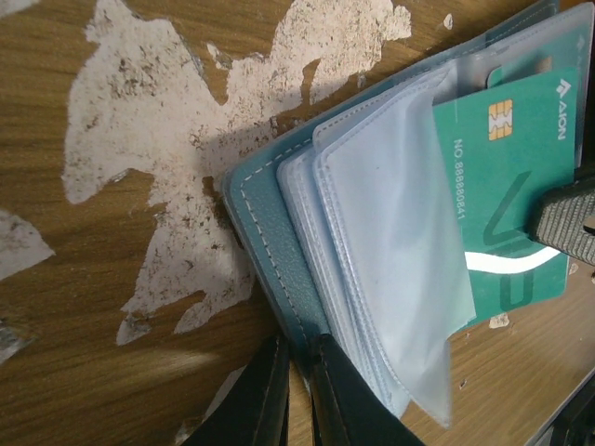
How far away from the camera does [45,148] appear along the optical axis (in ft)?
0.19

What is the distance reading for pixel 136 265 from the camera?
70mm

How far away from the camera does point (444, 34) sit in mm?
111

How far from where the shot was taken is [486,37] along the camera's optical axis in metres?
0.11

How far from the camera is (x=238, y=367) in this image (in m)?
0.09

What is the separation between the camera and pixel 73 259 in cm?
6.3

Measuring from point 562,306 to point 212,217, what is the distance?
0.920 feet

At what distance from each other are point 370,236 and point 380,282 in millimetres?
14

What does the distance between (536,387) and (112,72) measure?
1.053 ft

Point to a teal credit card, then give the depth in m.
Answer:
(516, 177), 0.120 m

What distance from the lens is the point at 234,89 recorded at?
0.243 ft

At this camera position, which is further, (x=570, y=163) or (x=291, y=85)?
(x=570, y=163)

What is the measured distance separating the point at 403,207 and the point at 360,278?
0.02 meters

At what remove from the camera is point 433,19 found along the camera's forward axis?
0.11 m

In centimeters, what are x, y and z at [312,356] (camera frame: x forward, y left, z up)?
(9.0, -0.4, -3.2)

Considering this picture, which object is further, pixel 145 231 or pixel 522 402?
pixel 522 402

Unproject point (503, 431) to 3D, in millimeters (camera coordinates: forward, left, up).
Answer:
(236, -136, -134)
